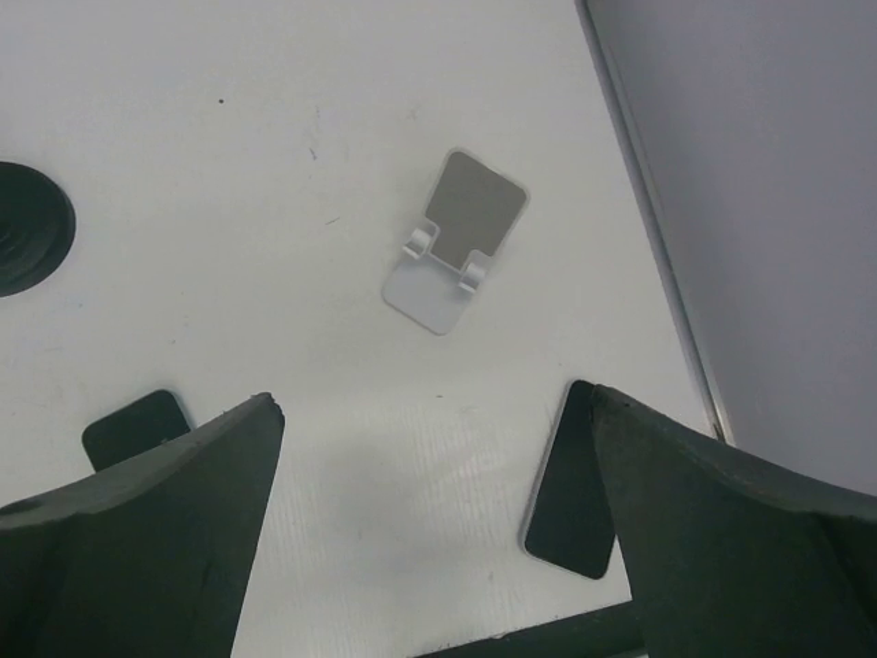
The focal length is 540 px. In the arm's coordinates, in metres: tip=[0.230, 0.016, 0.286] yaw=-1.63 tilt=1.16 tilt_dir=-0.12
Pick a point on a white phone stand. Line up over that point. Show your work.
White phone stand: at (455, 258)
Going straight down, the gripper lands at: (391, 456)
Gap right in the image ≈ 0.044 m
Gap up in the image ≈ 0.149 m
Image right, in the arm's axes = (cos(yaw), sin(yaw)) = (cos(-1.63), sin(-1.63)) = (-0.059, -0.998)
Image up, in the arm's axes = (-sin(yaw), cos(yaw)) = (0.998, -0.059)
Move = gap right × image right + gap up × image up = 0.044 × (-0.059, -0.998) + 0.149 × (0.998, -0.059) = (0.146, -0.053) m
Goal = tip + move = (0.230, 0.016) + (0.146, -0.053) = (0.376, -0.037) m
Distance to move = √(0.146² + (-0.053)²) = 0.155 m
Lined up to begin with (within 0.02 m)? 0.155 ≥ 0.02, so no
